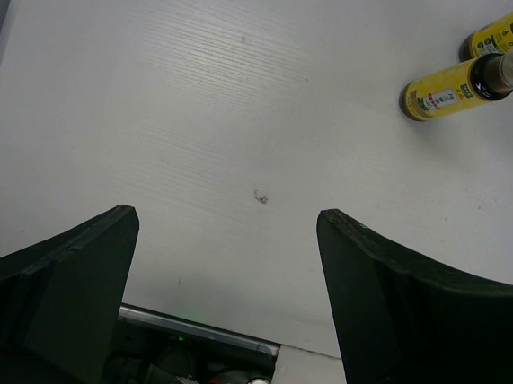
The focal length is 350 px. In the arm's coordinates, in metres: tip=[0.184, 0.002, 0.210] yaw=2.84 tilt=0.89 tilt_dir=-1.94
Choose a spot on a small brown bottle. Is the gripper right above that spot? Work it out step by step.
Small brown bottle: pixel (485, 79)
Going straight down, the gripper lands at: (216, 192)
Offset right in the picture ≈ 0.192 m
Offset up in the picture ≈ 0.086 m
Picture right, in the arm's axes = (cos(yaw), sin(yaw)) = (cos(2.84), sin(2.84)) = (-0.955, 0.297)
Picture up, in the arm's axes = (-sin(yaw), cos(yaw)) = (-0.297, -0.955)
Move = offset right · picture right + offset up · picture up = 0.192 · (-0.955, 0.297) + 0.086 · (-0.297, -0.955) = (-0.209, -0.025) m
New position = tip + move = (0.184, 0.002) + (-0.209, -0.025) = (-0.025, -0.023) m
Distance to move = √((-0.209)² + (-0.025)²) = 0.210 m
Lined up (within 0.02 m)? 0.210 ≥ 0.02, so no
